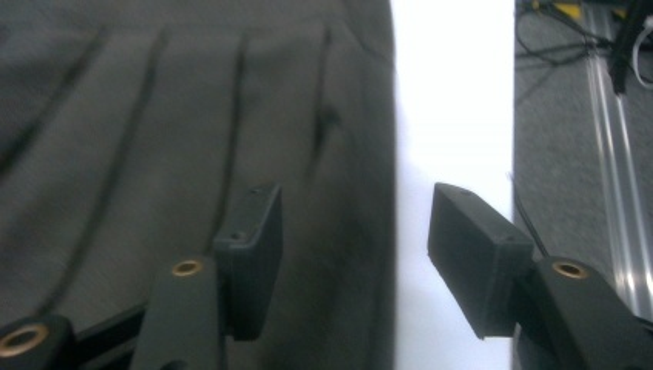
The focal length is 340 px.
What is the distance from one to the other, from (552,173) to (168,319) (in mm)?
1047

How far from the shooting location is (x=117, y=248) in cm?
17.5

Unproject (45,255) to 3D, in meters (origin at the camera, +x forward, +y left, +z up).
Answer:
(0.173, 0.146, -0.036)

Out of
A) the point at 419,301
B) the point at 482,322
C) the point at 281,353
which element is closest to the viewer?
the point at 482,322

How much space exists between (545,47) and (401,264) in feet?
3.838

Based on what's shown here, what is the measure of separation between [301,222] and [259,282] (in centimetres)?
9.9

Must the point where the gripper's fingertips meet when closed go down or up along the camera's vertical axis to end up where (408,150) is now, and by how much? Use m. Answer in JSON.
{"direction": "up", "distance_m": 0.030}

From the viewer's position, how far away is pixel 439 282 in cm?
17.6

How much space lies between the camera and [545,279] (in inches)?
2.55

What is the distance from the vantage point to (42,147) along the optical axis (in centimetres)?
19.5

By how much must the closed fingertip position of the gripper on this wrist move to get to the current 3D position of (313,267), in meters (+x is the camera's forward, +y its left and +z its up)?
(0.055, 0.015, -0.032)

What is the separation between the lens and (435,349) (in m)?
0.164

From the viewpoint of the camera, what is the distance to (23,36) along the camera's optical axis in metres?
0.220

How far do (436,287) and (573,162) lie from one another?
3.128ft

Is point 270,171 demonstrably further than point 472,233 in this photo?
Yes

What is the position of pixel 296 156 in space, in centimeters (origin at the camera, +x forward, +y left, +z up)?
(19.0, 1.6, 1.7)

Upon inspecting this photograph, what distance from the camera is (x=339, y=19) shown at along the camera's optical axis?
23.1cm

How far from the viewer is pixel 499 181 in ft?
0.631

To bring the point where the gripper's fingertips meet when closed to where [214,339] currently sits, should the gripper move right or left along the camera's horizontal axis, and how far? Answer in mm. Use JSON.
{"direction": "left", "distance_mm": 26}

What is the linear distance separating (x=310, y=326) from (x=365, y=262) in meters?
0.042

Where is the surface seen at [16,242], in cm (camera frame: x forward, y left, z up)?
(17.5, 16.3, -3.0)

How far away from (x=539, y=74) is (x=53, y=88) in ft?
3.842

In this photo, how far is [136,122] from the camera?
20.1 centimetres

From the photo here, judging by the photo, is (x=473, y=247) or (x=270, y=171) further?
(x=270, y=171)

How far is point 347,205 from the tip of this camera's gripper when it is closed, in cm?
6.8

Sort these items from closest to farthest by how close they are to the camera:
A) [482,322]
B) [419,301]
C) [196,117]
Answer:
[482,322] → [419,301] → [196,117]

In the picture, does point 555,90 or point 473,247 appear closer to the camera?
point 473,247
